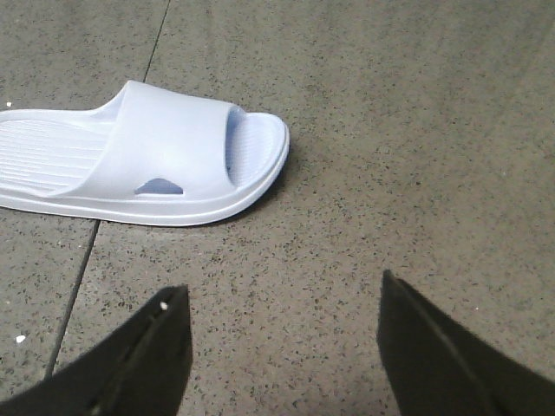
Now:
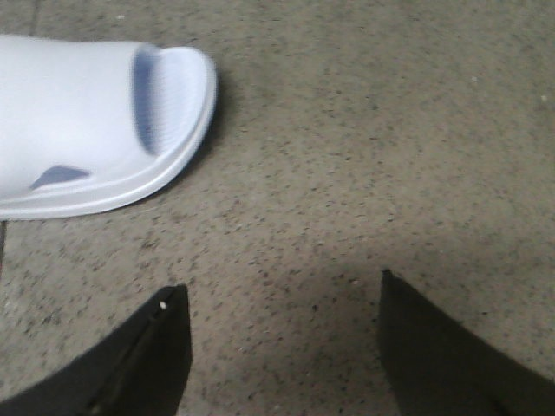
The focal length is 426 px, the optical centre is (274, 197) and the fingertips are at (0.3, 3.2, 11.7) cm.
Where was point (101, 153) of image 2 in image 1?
[194, 175]
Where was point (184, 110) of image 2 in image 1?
[261, 158]
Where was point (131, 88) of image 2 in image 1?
[224, 133]
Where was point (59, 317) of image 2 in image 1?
[132, 303]
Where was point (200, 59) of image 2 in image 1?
[277, 123]
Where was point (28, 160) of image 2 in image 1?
[139, 169]
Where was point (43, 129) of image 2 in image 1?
[156, 148]
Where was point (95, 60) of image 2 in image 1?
[200, 109]
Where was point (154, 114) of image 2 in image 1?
[237, 158]
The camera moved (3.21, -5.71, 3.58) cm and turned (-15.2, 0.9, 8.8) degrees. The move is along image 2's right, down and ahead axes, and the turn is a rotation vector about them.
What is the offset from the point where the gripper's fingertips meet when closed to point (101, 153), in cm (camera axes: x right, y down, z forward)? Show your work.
Same point in image 1: (194, 175)
Lens distortion: small
With the camera's turn undone = (194, 175) rotated by (15.2, -0.9, -8.8) degrees = (172, 72)
Disparity in y = 72 - 153 = -81 px
Pixels from centre = 72 - 197 = -125 px
Depth = (focal length * move down - pixels from centre * move ahead) / disparity = (426 * (-5.71) - (-125) * 3.58) / (-81) = (-2432.46 - (-447.5)) / (-81) = -1984.96 / (-81) = 24.5 cm
Right of the camera = (x - centre x) * depth / focal length = (101 - 274) * 24.5 / 426 = -9.9 cm
Down from the camera = (y - centre y) * depth / focal length = (153 - 197) * 24.5 / 426 = -2.5 cm
Offset = (right, down, depth) - fingertips = (-9.9, -2.5, 24.5) - (0.3, 3.2, 11.7) = (-10.2, -5.7, 12.8) cm
Between the fingers? no
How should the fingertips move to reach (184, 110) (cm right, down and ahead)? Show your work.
Same point in image 1: (261, 158)
Lens distortion: small
With the camera's turn undone = (261, 158) rotated by (15.2, -0.9, -8.8) degrees = (238, 42)
Disparity in y = 42 - 110 = -68 px
Pixels from centre = 42 - 197 = -155 px
Depth = (focal length * move down - pixels from centre * move ahead) / disparity = (426 * (-5.71) - (-155) * 3.58) / (-68) = (-2432.46 - (-554.9)) / (-68) = -1877.56 / (-68) = 27.6 cm
Right of the camera = (x - centre x) * depth / focal length = (184 - 274) * 27.6 / 426 = -5.8 cm
Down from the camera = (y - centre y) * depth / focal length = (110 - 197) * 27.6 / 426 = -5.6 cm
Offset = (right, down, depth) - fingertips = (-5.8, -5.6, 27.6) - (0.3, 3.2, 11.7) = (-6.1, -8.8, 15.9) cm
Between the fingers? no
